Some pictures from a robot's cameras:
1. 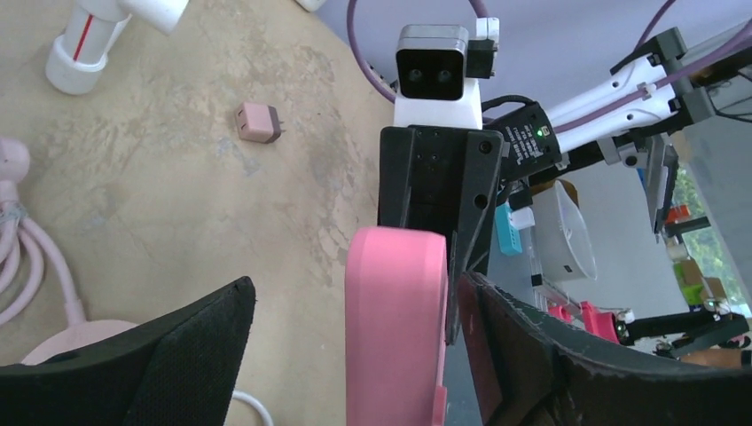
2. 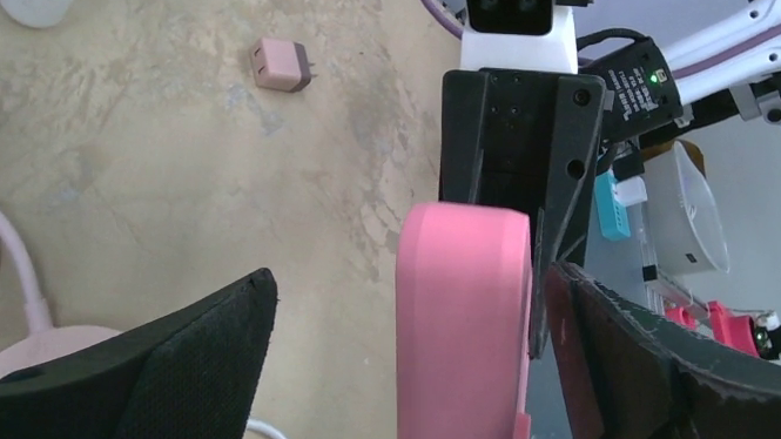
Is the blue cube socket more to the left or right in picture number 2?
right
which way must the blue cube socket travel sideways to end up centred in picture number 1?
left
